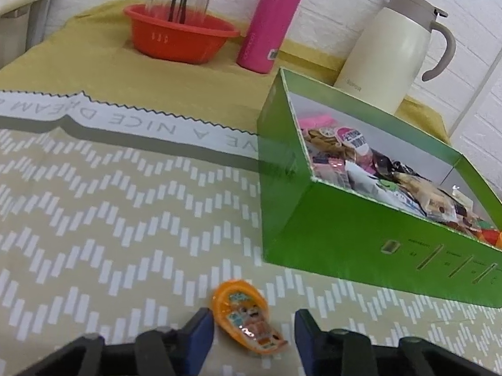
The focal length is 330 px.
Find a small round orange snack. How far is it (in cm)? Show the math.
Position in the image: (239, 310)
Edge pixels: (220, 285), (273, 352)
Size in pixels = sqrt((273 - 220)^2 + (352 - 285)^2) = 85 px
True size: about 4.4 cm
Distance = focal length * true size / size in pixels = 330 * 4.4 / 85 = 17.1 cm
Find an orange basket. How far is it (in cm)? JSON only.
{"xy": [156, 37], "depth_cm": 37.5}
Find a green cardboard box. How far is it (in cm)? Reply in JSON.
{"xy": [324, 228], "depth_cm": 19.0}
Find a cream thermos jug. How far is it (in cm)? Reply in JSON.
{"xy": [381, 69], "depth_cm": 50.3}
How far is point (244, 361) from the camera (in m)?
0.158
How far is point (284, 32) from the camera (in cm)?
47.5
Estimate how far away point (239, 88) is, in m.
0.409
